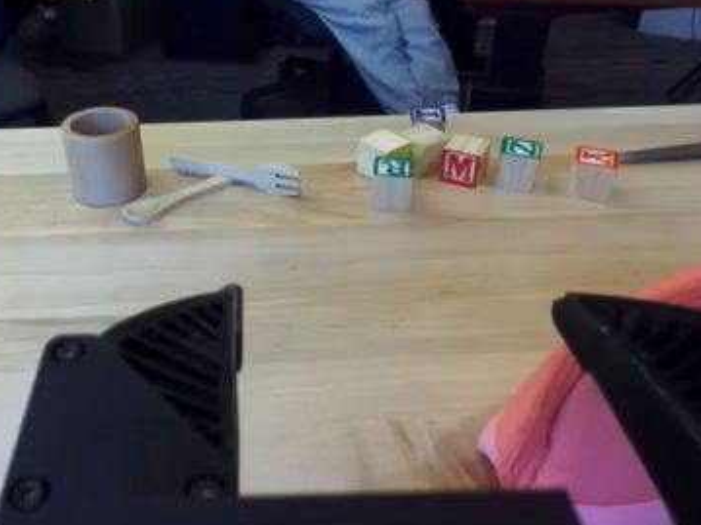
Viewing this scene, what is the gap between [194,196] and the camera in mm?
547

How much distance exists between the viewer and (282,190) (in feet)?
1.818

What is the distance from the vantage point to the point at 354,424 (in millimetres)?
382

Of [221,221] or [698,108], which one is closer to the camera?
[221,221]

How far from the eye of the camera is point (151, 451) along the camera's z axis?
0.353ft

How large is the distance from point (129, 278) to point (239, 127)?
232 mm

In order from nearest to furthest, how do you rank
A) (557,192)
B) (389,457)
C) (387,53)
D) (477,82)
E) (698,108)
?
(389,457) → (557,192) → (698,108) → (477,82) → (387,53)

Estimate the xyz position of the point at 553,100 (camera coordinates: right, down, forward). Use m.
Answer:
(0.756, -0.615, 2.817)

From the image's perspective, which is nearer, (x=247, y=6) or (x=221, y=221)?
(x=221, y=221)

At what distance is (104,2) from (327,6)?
127.7 centimetres

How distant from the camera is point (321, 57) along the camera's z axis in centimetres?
281.8

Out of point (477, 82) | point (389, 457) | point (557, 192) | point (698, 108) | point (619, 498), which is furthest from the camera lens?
point (477, 82)

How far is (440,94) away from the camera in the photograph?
90.39 inches

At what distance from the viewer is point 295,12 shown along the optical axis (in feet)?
7.872

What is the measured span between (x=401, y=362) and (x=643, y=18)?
3515mm

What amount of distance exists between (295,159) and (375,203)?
0.098 m

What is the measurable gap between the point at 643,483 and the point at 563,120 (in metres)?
0.442

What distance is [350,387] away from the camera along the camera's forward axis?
0.403 m

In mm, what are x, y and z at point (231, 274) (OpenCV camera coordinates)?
(-81, 8, 474)

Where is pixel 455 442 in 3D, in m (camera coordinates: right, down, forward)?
(0.053, 0.092, 0.380)

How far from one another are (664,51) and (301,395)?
11.012ft

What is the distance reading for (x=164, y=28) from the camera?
301.3 centimetres

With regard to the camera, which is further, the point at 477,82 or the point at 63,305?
the point at 477,82
